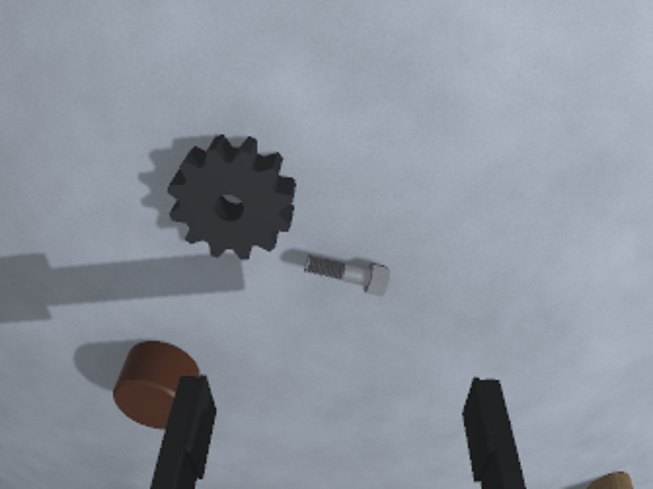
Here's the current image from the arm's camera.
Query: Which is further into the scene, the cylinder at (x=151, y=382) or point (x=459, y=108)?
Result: The more distant is the cylinder at (x=151, y=382).
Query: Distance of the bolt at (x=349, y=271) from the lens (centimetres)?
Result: The camera is 15.4cm from the bolt at (x=349, y=271).
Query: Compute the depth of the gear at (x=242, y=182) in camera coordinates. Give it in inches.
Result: Approximately 5.2in.
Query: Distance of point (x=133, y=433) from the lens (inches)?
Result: It's 9.0in away.
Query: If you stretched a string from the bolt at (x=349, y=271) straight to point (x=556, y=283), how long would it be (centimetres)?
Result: Roughly 7.5cm.
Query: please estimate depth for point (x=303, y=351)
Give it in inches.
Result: Looks like 7.3in.
